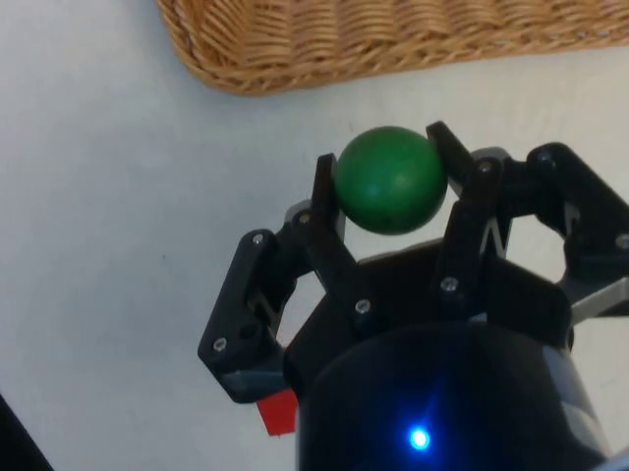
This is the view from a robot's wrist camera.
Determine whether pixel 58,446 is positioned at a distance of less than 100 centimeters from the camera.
yep

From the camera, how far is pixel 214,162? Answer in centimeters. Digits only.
39.3

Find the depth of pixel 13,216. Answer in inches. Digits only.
16.2

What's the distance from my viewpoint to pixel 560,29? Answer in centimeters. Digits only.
29.5

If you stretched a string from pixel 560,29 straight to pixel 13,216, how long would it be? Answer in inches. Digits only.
14.1

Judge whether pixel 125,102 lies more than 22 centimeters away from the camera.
yep

